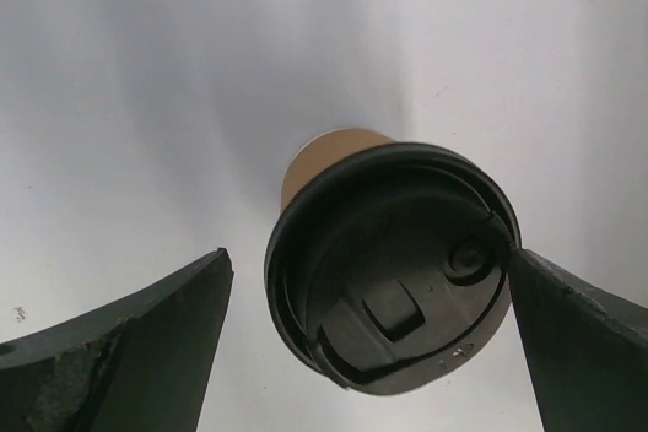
how wide the black plastic lid at (389, 249) is? Roughly is fine. Reply in plain English.
Answer:
Probably around 0.08 m.
the depth at the black plastic lid at (389, 249)? Roughly is fine. Reply in plain English.
Answer:
I'd estimate 0.14 m.
